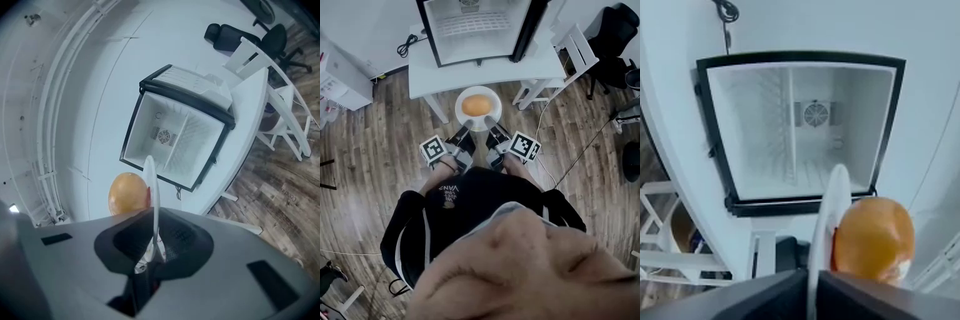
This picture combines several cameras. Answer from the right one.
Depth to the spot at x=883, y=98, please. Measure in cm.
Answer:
Looks like 44.0 centimeters.
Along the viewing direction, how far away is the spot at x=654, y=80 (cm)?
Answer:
It's roughly 25.6 centimeters from the lens.
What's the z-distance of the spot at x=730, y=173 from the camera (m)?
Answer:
Approximately 0.508 meters.
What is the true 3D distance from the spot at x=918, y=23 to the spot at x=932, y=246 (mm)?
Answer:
I'd say 2745 millimeters.
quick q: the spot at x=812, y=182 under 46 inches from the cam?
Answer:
yes
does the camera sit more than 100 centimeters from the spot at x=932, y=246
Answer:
yes
